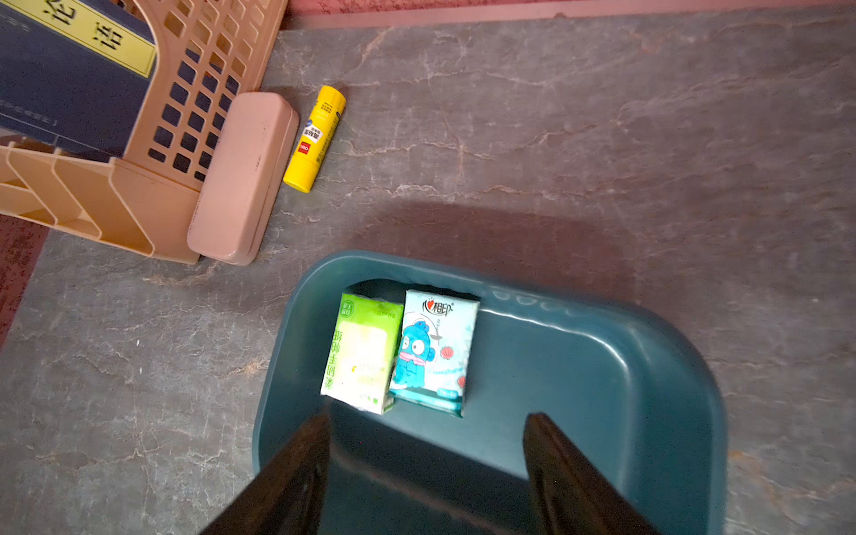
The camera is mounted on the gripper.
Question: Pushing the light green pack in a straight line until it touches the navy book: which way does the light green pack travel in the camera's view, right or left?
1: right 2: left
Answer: 2

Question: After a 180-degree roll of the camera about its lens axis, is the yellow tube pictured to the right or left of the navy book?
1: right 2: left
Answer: 2

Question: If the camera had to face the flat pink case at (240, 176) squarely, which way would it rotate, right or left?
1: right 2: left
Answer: 2

